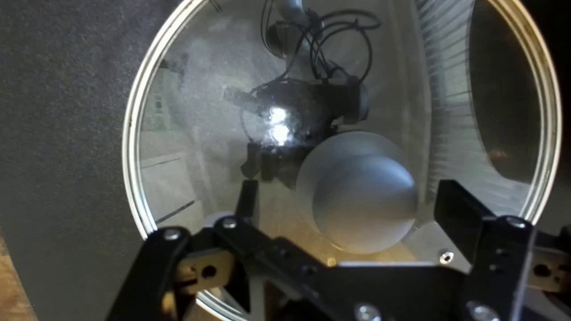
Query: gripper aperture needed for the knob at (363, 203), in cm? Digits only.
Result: 4.9
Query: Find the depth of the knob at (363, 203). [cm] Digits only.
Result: 15.4
